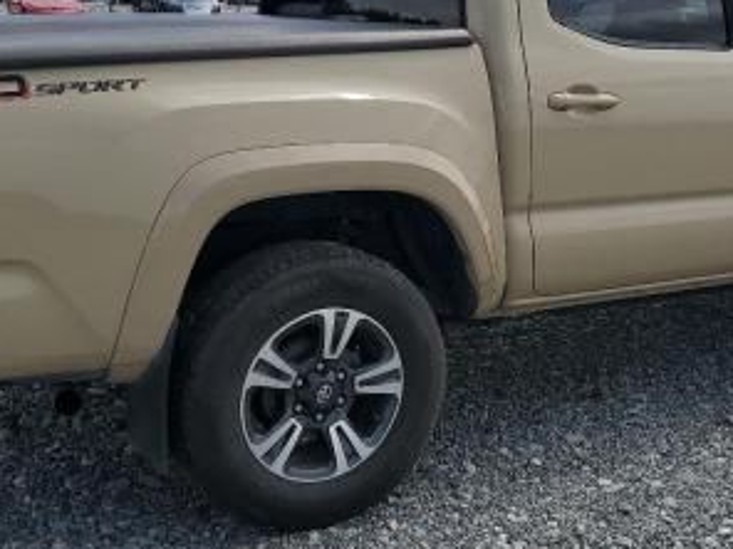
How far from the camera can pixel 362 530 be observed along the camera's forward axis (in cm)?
379

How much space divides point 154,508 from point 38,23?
1.63 m

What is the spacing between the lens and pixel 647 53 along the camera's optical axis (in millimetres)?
4082

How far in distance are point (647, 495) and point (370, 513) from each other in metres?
0.89

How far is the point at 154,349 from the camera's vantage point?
3418 mm

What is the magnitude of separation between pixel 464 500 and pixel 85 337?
53.2 inches

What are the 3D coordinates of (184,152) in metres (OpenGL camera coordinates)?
(-0.47, 0.32, -3.29)

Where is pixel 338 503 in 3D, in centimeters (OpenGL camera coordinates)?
(-8, -67, -372)

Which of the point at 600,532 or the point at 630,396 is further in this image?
the point at 630,396

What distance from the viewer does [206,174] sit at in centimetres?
332

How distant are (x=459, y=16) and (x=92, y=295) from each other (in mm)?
1457

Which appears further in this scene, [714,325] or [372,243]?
[714,325]

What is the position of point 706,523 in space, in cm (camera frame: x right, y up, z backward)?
(104, -76, -378)

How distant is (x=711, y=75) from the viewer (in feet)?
13.7

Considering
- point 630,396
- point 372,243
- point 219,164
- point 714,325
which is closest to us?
point 219,164

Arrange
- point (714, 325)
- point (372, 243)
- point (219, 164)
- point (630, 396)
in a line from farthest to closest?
1. point (714, 325)
2. point (630, 396)
3. point (372, 243)
4. point (219, 164)

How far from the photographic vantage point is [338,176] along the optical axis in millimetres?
3487

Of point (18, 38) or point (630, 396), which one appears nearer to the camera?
point (18, 38)

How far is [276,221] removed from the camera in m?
3.69

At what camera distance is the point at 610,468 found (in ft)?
13.8

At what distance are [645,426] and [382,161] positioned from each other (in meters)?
1.67

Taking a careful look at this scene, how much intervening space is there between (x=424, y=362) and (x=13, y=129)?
136 centimetres

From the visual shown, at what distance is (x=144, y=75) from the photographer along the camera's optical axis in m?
3.23
